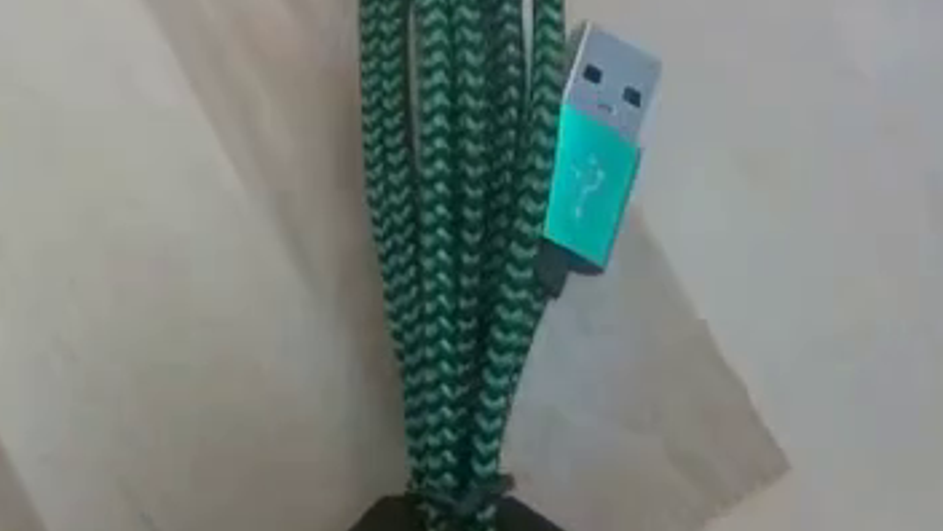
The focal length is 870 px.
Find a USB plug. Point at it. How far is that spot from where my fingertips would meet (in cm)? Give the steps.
Where the fingertips would meet: at (451, 527), depth: about 10.9 cm
USB plug: at (596, 146), depth: about 10.5 cm
Ahead = object depth - fingertip depth = 10.5 - 10.9 = -0.4 cm
Right of the fingertips: about 1.7 cm
Down from the fingertips: about -4.6 cm
Distance = sqrt(ahead^2 + right^2 + down^2) = sqrt((-0.4)^2 + 1.7^2 + (-4.6)^2) = 4.9 cm
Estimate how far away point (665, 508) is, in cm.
11.5
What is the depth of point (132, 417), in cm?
11.0
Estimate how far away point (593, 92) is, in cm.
10.5
